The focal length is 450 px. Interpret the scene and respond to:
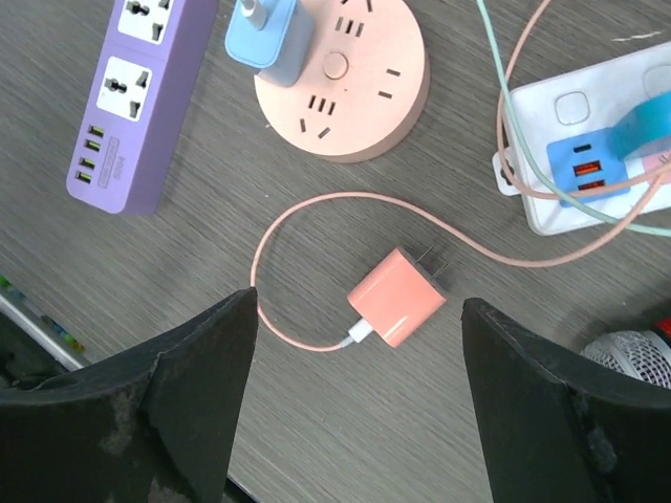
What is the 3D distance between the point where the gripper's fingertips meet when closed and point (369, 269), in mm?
138

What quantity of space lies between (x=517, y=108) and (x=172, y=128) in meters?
0.220

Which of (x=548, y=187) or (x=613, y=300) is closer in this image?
(x=548, y=187)

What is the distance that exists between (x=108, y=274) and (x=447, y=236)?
247mm

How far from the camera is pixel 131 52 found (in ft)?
0.958

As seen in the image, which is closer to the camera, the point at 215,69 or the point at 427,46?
the point at 427,46

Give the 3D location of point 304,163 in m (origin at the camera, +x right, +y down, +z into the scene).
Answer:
(-0.019, -0.057, 0.295)

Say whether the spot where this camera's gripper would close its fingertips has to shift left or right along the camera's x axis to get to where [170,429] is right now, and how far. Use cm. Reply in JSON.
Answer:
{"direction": "left", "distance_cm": 3.9}

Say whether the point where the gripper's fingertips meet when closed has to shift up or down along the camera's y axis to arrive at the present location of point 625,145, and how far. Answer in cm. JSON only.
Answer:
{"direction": "up", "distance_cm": 6.4}

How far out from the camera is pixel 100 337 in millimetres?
351

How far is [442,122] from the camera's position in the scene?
268 mm

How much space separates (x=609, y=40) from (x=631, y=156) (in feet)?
0.288

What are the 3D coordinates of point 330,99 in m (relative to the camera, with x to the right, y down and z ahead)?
(-0.002, -0.086, 0.258)

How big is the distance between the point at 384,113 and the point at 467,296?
4.63 inches

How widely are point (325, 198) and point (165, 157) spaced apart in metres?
0.117

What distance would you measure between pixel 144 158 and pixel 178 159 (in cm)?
2.7

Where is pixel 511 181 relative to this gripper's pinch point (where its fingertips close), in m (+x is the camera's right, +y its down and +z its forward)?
(0.086, -0.054, 0.086)

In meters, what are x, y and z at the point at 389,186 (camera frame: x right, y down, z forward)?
(0.034, -0.041, 0.280)

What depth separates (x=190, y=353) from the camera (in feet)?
0.321

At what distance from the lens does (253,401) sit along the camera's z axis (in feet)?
1.038

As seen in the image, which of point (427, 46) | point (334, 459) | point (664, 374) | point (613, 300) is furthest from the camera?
point (334, 459)

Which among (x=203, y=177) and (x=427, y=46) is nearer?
(x=427, y=46)

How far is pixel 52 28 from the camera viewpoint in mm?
347

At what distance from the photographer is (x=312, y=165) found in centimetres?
29.4

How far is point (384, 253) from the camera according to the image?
28.3 centimetres

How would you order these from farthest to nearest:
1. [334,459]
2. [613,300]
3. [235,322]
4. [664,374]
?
[334,459] → [613,300] → [664,374] → [235,322]

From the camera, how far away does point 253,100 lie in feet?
0.996
